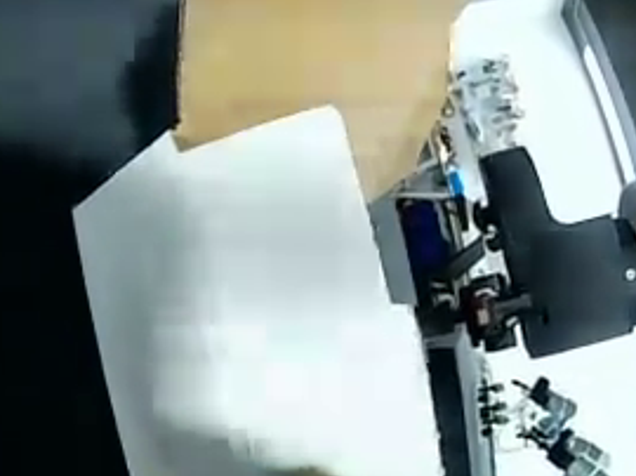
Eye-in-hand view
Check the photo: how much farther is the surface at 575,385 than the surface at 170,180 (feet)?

13.6

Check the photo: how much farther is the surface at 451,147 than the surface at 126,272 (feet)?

15.6

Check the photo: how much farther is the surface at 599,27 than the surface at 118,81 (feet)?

13.0

